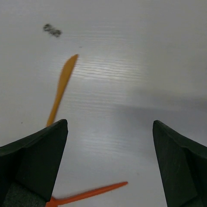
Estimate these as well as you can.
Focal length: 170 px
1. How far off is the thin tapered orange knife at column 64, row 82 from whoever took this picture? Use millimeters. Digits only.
243
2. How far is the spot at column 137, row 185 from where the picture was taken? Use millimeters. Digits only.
231
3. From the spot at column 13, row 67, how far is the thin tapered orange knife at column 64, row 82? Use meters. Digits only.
0.091
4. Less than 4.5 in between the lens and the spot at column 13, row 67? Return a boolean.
false
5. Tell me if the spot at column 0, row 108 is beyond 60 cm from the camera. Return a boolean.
false
